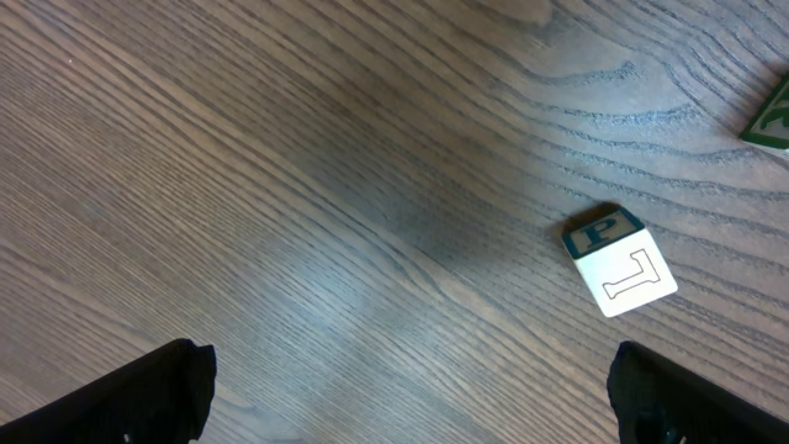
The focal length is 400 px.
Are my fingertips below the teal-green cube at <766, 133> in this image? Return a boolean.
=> True.
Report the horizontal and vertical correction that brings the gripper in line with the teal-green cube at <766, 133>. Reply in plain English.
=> Move the gripper 13.7 cm right and 3.7 cm up.
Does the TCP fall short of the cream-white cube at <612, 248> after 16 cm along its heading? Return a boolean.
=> False
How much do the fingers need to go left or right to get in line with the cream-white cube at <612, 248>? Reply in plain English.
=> Approximately 8.5 cm right.
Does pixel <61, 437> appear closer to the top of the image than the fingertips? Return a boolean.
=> False.
